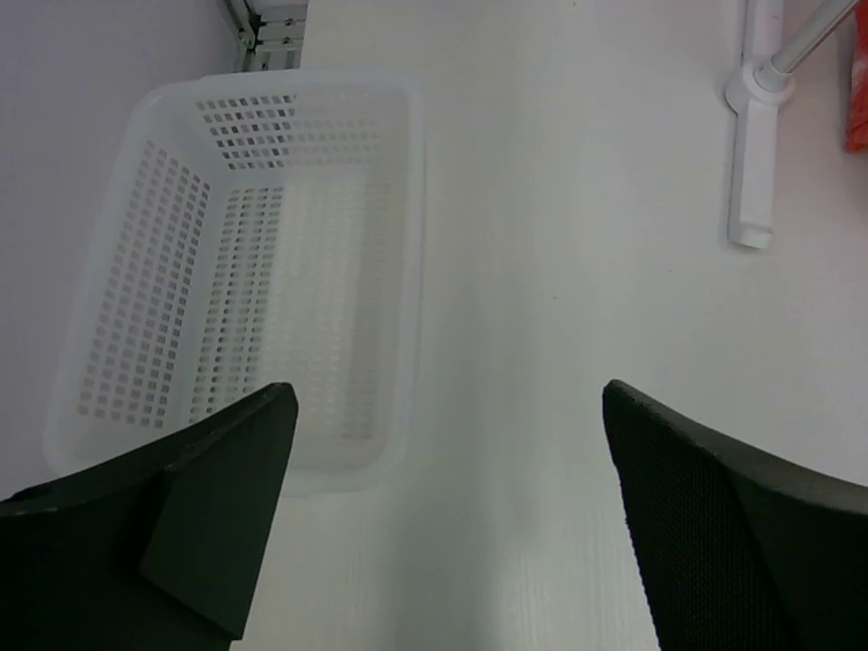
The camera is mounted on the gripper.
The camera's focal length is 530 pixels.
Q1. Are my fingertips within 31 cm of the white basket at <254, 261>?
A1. No.

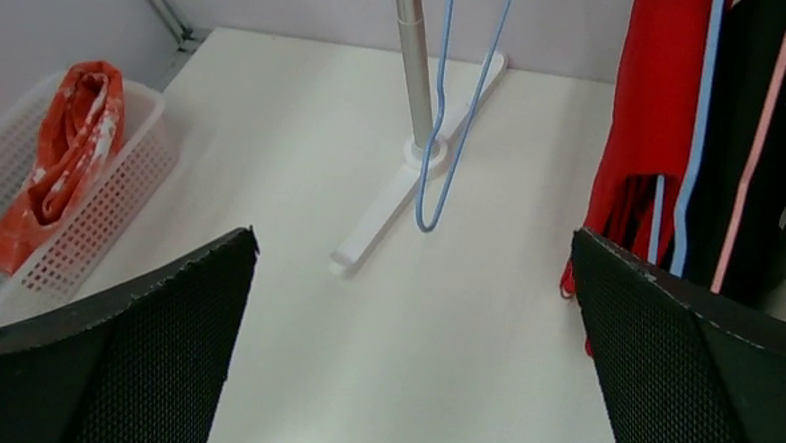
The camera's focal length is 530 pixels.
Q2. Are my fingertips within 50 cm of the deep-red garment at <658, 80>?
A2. Yes.

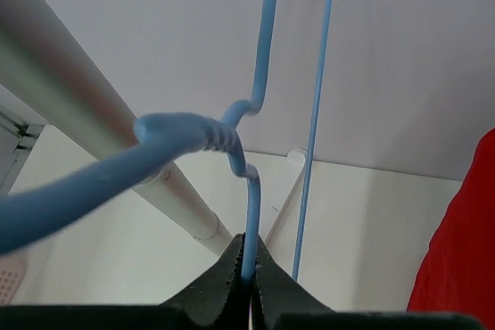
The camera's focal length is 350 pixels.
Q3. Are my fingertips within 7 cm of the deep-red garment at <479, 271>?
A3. No.

